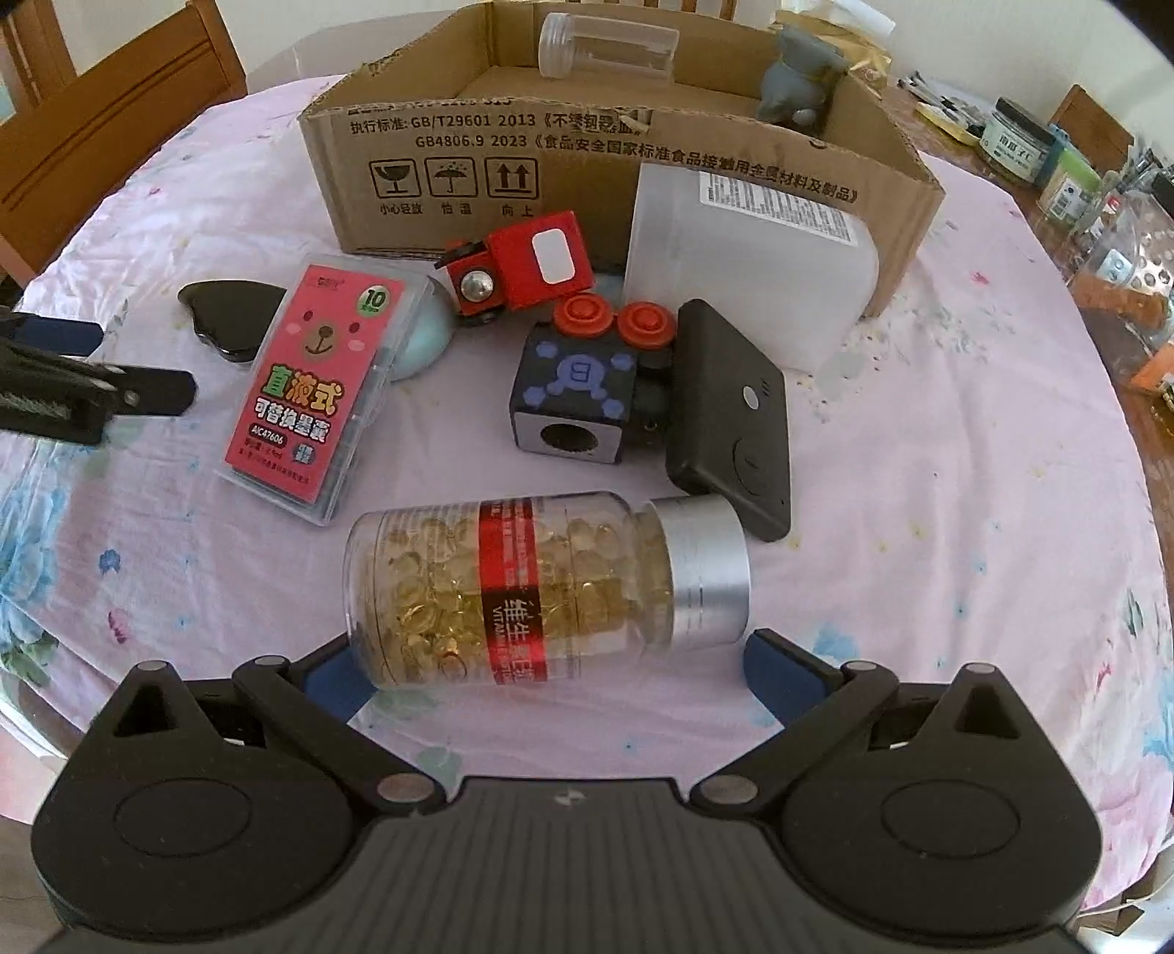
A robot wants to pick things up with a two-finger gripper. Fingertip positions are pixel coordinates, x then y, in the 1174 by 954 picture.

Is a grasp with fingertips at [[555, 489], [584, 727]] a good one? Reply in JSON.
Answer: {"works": true}

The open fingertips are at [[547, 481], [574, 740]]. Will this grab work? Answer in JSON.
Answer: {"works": true}

